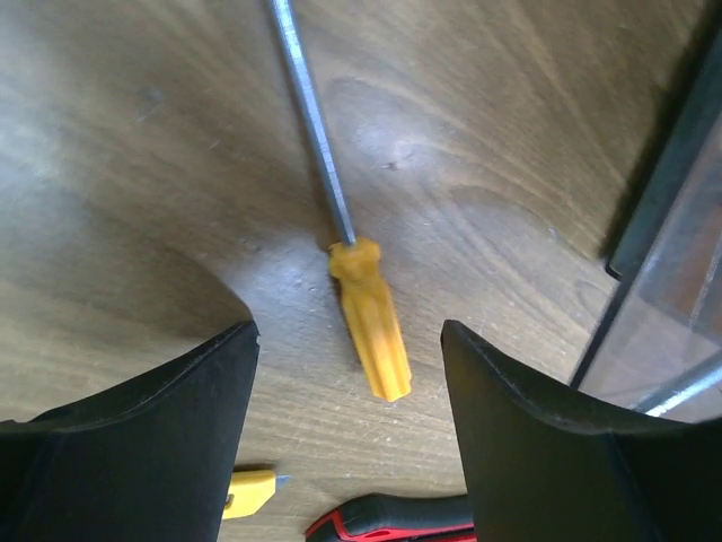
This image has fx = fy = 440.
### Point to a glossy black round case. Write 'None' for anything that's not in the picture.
None

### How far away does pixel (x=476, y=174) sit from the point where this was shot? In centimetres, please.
15.6 centimetres

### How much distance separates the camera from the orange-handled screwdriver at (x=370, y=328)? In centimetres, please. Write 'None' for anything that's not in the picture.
15.4 centimetres

